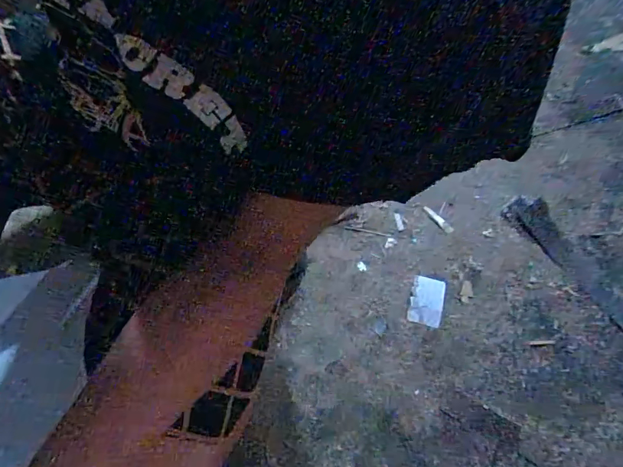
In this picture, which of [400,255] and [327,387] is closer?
[327,387]

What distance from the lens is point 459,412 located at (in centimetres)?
66.6

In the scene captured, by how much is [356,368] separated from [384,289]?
0.456 feet

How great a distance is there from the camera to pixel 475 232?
79.2 centimetres

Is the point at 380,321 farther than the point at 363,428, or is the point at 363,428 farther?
the point at 380,321

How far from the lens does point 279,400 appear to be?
26.44 inches

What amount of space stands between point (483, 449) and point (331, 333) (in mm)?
279

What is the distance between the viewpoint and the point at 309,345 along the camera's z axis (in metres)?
0.70

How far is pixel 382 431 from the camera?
648 millimetres

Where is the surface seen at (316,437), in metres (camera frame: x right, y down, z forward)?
(0.007, 0.303, 0.645)

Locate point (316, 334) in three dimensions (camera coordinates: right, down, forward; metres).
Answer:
(0.008, 0.166, 0.719)

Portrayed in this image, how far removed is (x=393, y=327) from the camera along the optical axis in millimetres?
726

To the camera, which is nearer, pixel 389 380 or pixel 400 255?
pixel 389 380

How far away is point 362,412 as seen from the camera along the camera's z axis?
2.159ft

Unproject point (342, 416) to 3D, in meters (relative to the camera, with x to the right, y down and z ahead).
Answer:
(0.047, 0.275, 0.655)

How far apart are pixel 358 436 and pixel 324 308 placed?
20.3cm

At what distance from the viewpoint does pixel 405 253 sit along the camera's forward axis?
0.77 m

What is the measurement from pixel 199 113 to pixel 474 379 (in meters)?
0.60

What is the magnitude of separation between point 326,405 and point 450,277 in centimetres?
29.9

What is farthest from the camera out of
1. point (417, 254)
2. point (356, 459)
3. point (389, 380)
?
point (417, 254)

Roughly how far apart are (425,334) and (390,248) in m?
0.16

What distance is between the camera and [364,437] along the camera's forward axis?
64.0 centimetres

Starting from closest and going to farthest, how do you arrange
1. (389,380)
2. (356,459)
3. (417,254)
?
(356,459) < (389,380) < (417,254)
